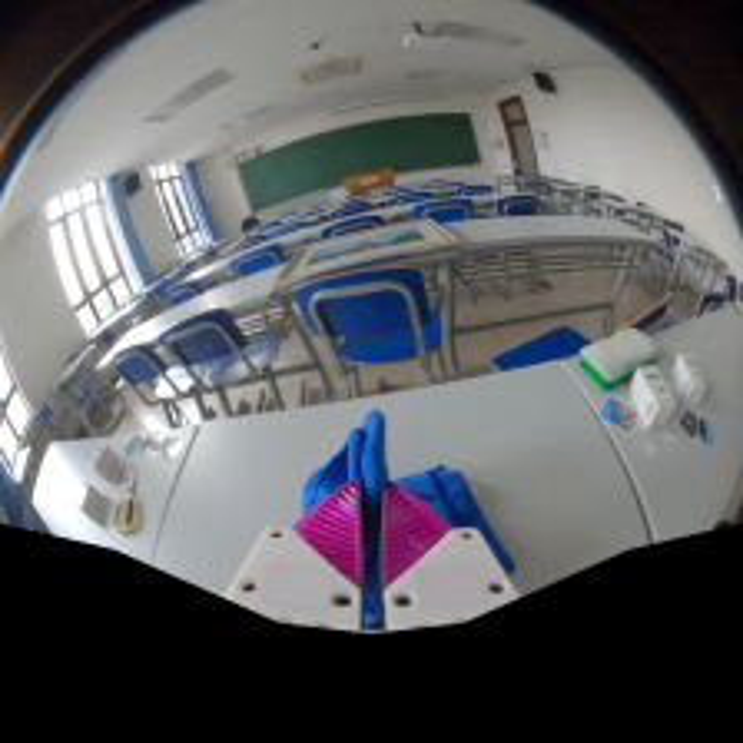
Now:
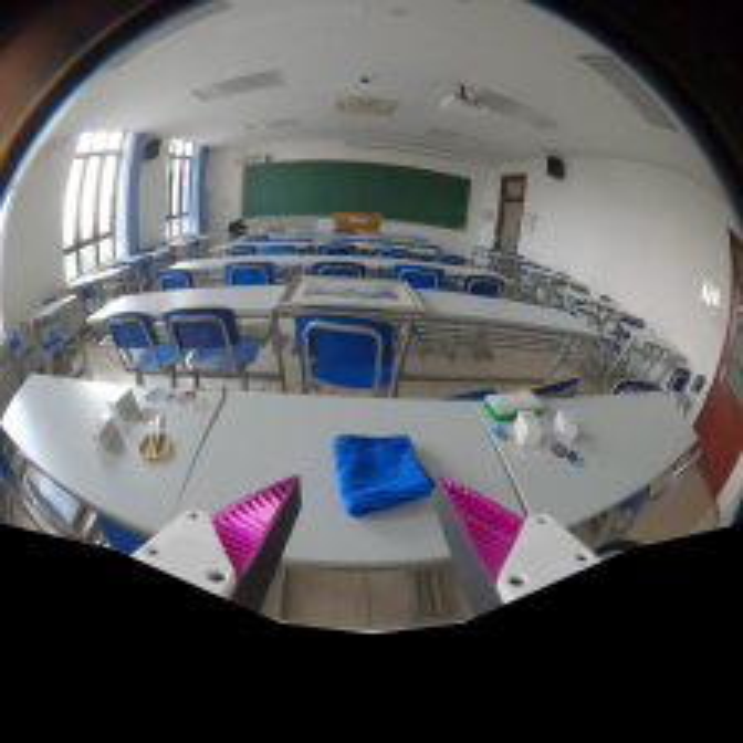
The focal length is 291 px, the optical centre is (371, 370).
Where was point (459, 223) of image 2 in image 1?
[473, 159]
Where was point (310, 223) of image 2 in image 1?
[322, 197]
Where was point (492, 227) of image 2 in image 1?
[507, 154]
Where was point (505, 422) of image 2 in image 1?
[618, 392]
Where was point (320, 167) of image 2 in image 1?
[313, 142]
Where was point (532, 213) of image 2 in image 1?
[540, 131]
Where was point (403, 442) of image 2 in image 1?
[452, 485]
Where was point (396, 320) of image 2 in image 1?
[426, 263]
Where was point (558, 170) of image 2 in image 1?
[549, 85]
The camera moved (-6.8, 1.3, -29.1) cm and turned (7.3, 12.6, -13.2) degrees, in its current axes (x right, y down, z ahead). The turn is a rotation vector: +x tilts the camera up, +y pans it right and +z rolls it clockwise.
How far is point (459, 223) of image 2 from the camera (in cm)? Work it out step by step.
Match in image 1: (473, 159)
Lens distortion: too large to triangulate
Depth by eye: about 644.8 cm
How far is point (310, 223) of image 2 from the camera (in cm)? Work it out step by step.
Match in image 1: (322, 197)
Lens distortion: too large to triangulate
Depth by eye: about 604.0 cm
